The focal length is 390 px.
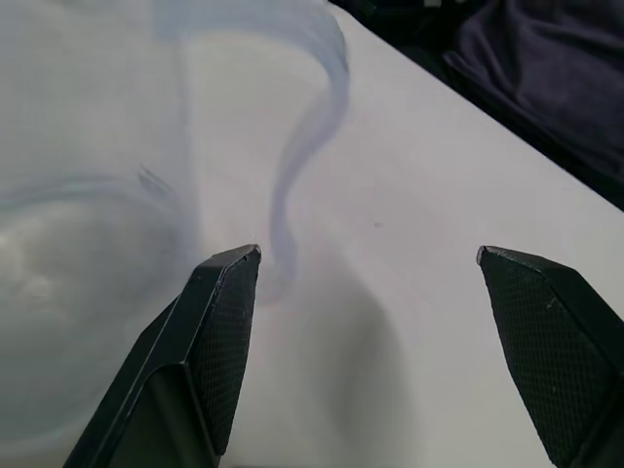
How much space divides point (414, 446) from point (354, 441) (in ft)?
0.061

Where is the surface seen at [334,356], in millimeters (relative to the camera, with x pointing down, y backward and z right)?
(41, -127, 9)

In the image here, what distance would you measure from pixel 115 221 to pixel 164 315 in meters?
0.101

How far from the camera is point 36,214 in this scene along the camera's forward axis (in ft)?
0.478

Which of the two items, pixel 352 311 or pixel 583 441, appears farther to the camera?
pixel 352 311

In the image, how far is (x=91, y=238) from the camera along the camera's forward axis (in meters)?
0.144

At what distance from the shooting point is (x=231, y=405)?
7.4cm

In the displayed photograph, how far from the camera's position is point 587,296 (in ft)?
0.222

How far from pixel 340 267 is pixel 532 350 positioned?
0.081 metres

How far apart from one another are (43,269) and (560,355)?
152 mm

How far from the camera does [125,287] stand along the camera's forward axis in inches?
5.27

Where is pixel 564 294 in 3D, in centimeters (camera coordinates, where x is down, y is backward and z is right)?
(1.1, -6.8, 4.6)

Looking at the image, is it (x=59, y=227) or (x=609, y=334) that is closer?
(x=609, y=334)

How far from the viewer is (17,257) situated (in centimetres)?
13.3

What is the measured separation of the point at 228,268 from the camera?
7.6 centimetres

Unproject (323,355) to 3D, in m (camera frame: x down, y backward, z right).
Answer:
(0.040, -0.125, 0.005)

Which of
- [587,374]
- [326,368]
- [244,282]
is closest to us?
[587,374]

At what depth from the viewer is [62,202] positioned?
0.152 meters

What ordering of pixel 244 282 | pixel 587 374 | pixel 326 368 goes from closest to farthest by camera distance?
pixel 587 374
pixel 244 282
pixel 326 368

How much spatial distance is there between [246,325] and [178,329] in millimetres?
25

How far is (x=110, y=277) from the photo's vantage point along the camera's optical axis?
0.135 meters

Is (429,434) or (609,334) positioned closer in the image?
(609,334)

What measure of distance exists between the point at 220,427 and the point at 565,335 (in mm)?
62
